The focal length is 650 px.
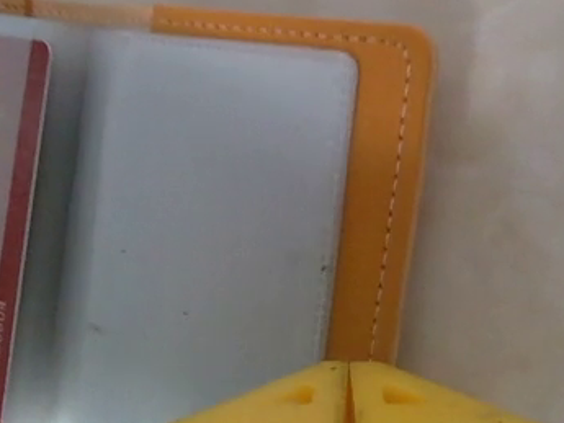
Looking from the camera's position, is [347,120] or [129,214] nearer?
[347,120]

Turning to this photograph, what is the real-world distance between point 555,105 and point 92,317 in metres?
0.09

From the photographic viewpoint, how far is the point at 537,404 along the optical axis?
0.10m

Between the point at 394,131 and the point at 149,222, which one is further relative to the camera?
the point at 149,222

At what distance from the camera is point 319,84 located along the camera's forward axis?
0.335ft

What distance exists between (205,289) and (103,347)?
27mm

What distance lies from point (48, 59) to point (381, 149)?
6.9 cm

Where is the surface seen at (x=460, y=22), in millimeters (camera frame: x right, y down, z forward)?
(30, -32, 104)

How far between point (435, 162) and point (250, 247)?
0.03 m

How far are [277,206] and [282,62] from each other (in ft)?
0.08

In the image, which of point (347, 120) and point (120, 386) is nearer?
point (347, 120)

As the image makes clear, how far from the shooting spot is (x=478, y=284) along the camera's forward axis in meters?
0.10

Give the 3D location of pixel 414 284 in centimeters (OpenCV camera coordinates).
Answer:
(2.3, 1.3, 11.1)

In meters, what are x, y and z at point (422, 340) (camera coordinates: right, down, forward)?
(0.024, 0.022, 0.111)

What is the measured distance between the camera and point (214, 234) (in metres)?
0.11

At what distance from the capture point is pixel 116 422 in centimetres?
12.9

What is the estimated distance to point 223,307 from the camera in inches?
4.51

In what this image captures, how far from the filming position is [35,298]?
0.449 ft

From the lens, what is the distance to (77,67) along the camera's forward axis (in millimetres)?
128

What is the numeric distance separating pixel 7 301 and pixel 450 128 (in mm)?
95

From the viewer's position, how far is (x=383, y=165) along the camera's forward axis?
0.10 m
